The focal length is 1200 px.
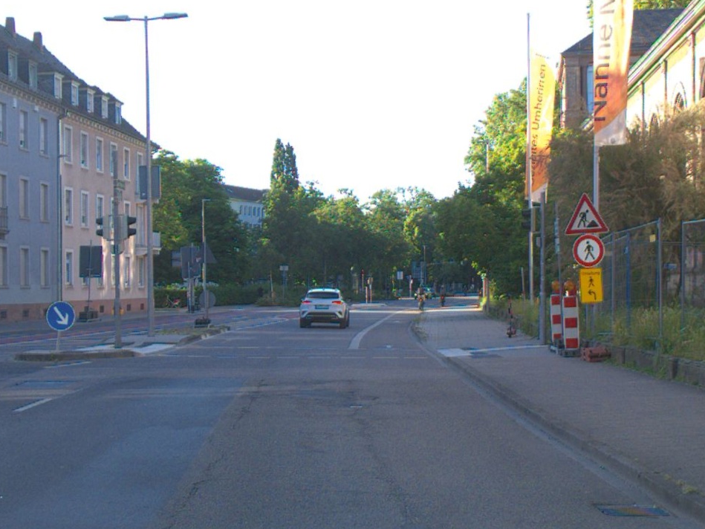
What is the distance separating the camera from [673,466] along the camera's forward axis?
9.92 meters

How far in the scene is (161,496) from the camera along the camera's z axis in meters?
8.80

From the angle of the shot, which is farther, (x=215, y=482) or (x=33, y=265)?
(x=33, y=265)

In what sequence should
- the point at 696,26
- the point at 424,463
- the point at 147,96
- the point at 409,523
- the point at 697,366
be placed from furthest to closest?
1. the point at 696,26
2. the point at 147,96
3. the point at 697,366
4. the point at 424,463
5. the point at 409,523

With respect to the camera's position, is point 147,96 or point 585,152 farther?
point 147,96

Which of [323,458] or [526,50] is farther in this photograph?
[526,50]

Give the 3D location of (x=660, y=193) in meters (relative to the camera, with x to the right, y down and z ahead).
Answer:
(7.00, -1.53, 27.75)

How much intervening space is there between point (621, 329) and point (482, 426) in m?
9.01

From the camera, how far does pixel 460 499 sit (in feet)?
29.4

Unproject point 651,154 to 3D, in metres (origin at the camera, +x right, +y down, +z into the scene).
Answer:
(6.49, -2.27, 26.48)

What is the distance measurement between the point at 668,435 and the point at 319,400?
620 centimetres

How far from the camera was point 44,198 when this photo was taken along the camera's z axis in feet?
212

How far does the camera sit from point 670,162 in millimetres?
26341

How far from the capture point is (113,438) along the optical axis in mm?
12090

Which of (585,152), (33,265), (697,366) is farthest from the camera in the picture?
(33,265)

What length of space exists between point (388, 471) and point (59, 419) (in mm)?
5232

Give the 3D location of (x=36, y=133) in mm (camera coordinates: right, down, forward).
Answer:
(-16838, -6668, 63412)

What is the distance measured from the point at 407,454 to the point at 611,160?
17.5m

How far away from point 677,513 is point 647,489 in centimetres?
91

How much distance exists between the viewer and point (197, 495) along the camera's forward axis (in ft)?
29.0

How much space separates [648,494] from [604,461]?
166 cm

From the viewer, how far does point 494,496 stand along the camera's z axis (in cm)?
910

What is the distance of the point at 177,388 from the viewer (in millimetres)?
18189
